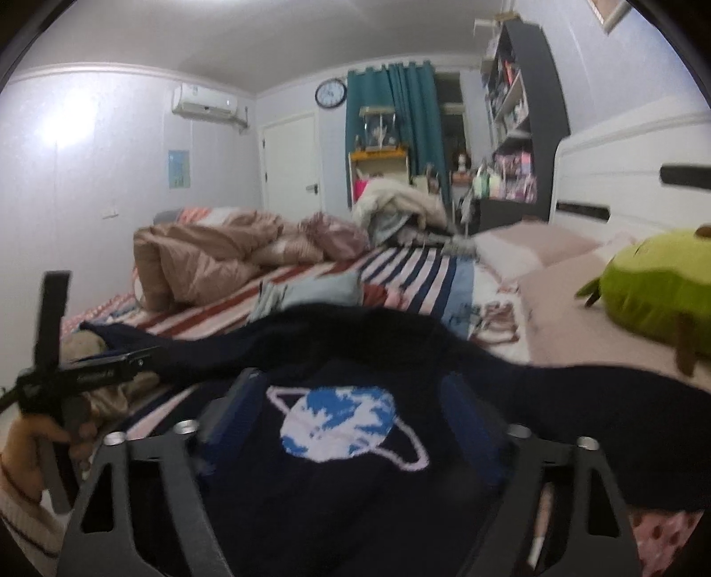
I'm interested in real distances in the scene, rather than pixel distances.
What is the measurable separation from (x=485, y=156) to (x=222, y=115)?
3.120 metres

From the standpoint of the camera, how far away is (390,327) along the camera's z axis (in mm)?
443

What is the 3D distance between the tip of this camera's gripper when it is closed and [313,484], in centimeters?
17.3

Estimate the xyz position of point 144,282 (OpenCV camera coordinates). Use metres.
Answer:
(-0.620, -0.059, 0.658)

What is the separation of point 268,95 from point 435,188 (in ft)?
8.922

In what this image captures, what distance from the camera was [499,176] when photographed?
1.853 metres

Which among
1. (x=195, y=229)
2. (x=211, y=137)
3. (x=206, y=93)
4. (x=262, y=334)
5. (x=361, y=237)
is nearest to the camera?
(x=262, y=334)

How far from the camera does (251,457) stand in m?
0.266

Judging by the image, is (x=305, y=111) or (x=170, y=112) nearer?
(x=170, y=112)

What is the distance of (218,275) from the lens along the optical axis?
0.808m

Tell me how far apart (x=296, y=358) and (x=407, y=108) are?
3094mm

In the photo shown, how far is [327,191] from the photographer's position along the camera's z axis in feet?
10.527

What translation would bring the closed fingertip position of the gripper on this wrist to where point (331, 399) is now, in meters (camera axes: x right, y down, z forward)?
(-0.026, 0.098, 0.229)

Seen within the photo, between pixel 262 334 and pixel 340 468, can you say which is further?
pixel 262 334

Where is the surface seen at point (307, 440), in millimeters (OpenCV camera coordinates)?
(-49, 163, 289)

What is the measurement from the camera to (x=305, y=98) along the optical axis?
9.281 ft

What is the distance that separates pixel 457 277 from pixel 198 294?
84.3 centimetres

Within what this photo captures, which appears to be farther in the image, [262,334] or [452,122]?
[452,122]

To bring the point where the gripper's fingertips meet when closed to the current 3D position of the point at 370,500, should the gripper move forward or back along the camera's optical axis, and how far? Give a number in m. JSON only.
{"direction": "forward", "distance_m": 0.077}

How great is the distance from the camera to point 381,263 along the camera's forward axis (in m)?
1.127

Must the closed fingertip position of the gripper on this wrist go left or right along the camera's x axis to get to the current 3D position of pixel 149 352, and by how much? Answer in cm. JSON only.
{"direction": "left", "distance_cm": 18.6}

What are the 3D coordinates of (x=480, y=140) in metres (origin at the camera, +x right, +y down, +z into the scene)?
(1.460, -1.803, 2.399)

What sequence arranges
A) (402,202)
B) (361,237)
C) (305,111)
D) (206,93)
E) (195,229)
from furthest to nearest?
(305,111)
(206,93)
(402,202)
(361,237)
(195,229)

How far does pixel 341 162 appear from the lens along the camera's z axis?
3.009m

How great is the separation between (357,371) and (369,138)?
296.4cm

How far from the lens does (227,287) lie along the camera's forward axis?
2.772 ft

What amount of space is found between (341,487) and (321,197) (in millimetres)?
3416
